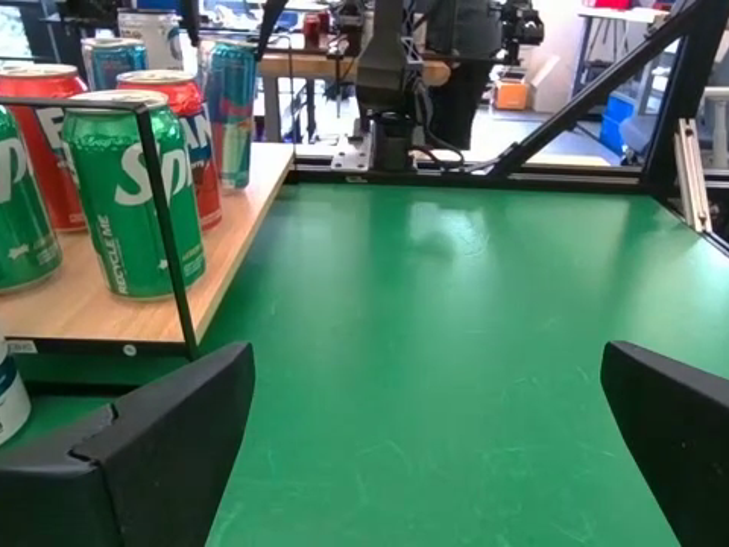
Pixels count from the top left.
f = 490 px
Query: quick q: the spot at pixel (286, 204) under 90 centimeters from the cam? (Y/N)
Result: Y
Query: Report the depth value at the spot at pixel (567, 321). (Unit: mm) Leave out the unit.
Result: 398
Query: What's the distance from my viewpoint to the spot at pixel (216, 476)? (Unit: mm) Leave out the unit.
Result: 90
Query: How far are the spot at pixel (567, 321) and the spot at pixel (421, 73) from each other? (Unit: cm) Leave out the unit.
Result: 36.3
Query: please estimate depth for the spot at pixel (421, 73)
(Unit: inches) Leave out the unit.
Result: 23.7
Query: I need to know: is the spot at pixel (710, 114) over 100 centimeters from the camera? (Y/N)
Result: Y
